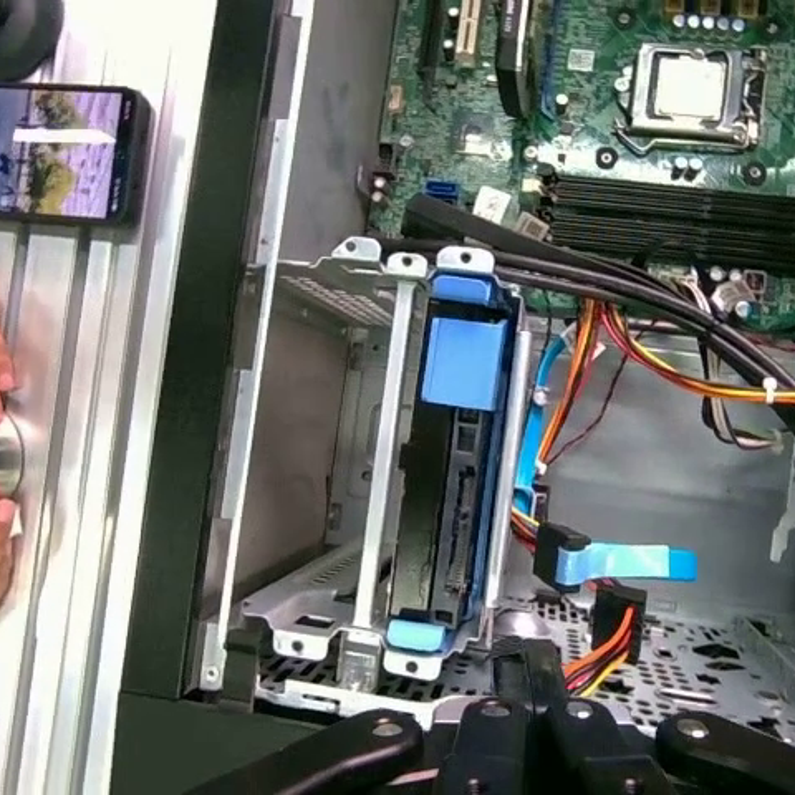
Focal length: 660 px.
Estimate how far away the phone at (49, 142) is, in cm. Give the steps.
Real size: about 7.9 cm
Opposite edges: (47, 221), (52, 85)
Apparent size = sqrt((52 - 47)^2 + (221 - 85)^2) = 136 px
Depth = focal length * real size / apparent size = 660 * 7.9 / 136 = 38.3 cm
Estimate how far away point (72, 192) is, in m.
0.371
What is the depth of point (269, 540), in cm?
26.1
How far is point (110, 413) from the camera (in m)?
0.378
